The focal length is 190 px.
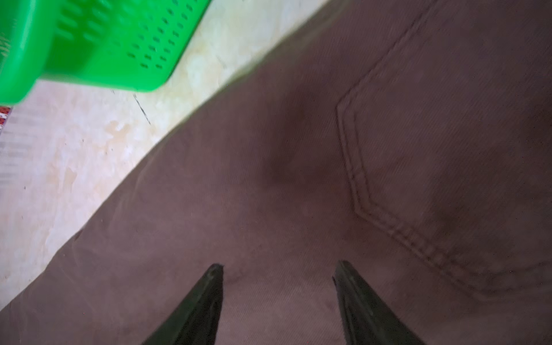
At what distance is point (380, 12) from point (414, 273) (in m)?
0.144

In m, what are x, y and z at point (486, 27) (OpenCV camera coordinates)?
(0.107, -0.068, 0.098)

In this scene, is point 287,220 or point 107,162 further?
point 107,162

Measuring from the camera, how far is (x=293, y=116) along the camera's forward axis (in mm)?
135

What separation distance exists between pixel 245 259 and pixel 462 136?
6.16 inches

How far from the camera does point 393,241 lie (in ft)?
0.382

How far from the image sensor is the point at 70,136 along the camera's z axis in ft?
0.877

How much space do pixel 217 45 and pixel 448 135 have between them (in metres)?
0.183

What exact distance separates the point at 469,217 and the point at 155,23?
23.6 centimetres

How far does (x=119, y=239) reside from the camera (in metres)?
0.204

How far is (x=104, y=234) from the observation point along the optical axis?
0.702 ft

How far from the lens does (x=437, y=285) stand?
10.7 centimetres

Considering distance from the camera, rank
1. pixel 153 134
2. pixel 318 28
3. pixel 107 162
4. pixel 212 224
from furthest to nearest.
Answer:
pixel 107 162, pixel 153 134, pixel 212 224, pixel 318 28

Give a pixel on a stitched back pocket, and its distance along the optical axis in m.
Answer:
[448,149], 0.106 m

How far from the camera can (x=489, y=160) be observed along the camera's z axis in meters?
0.099

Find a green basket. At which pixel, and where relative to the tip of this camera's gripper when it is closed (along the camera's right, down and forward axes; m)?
(104, 44), offset (-0.116, -0.129, 0.034)

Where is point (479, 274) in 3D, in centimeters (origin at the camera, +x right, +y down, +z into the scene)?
(10.5, 5.1, 10.1)

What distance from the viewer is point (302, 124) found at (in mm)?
134
